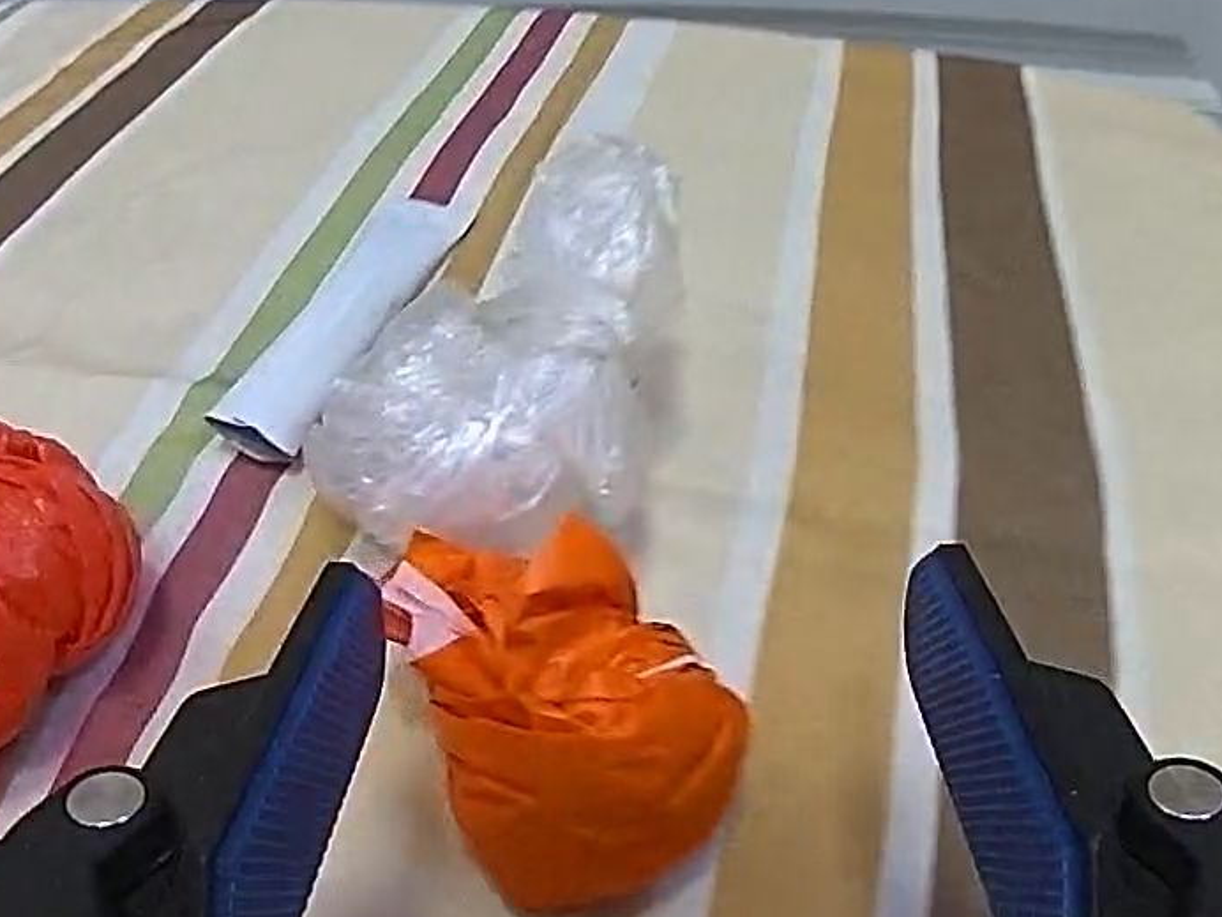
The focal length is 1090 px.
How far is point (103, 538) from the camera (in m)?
0.16
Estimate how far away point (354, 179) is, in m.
0.29
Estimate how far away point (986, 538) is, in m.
0.19
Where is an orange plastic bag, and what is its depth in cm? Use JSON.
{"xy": [592, 748], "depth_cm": 12.5}
